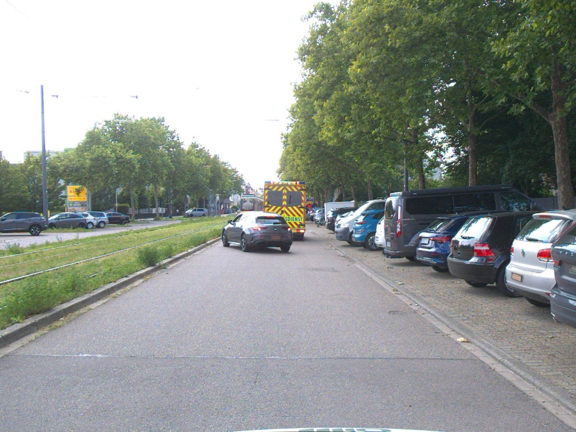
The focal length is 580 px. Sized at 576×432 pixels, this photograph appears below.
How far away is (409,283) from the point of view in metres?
12.3

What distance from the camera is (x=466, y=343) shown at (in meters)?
7.03

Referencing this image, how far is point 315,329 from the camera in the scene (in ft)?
25.2

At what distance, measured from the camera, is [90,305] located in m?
9.27

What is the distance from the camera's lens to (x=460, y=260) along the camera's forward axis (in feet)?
35.2

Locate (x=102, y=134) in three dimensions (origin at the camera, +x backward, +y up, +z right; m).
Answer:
(-72.13, 9.55, -22.71)

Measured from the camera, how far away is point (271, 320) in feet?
27.0

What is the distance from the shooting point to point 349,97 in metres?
20.1

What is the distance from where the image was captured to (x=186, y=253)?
1882cm

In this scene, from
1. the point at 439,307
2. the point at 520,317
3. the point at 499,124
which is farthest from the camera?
the point at 499,124

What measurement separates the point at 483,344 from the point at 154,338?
3922 millimetres

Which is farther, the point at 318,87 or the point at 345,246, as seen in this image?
the point at 345,246

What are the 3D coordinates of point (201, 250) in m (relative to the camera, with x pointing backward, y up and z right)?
(-22.21, -1.23, -3.26)

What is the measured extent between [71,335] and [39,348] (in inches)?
24.2

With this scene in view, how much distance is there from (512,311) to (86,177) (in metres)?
53.2

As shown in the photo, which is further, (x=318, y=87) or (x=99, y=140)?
(x=99, y=140)

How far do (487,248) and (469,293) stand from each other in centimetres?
98

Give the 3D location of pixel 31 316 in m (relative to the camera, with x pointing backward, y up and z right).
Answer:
(-7.90, -1.28, -3.40)

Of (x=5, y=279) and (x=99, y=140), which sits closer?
(x=5, y=279)

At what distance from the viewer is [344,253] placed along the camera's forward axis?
21.8 m

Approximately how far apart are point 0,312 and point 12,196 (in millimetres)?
51569

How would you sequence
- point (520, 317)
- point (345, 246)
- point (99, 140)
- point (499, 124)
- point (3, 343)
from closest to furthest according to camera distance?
point (3, 343) → point (520, 317) → point (345, 246) → point (499, 124) → point (99, 140)

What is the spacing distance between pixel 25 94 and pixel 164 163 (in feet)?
186
